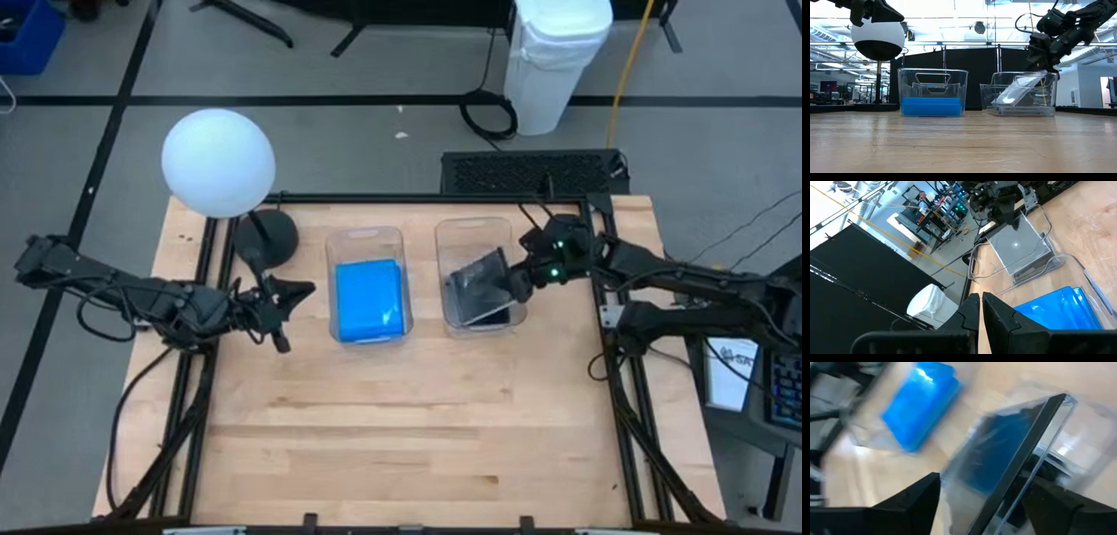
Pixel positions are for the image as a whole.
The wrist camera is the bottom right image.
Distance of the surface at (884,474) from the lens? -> 37.4 centimeters
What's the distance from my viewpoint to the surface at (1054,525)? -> 6.8 centimeters
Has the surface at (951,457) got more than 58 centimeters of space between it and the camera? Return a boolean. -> False
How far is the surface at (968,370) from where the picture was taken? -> 33.4 centimeters
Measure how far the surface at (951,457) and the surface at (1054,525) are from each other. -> 22.4 centimeters
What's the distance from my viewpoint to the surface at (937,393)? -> 29.0 centimeters
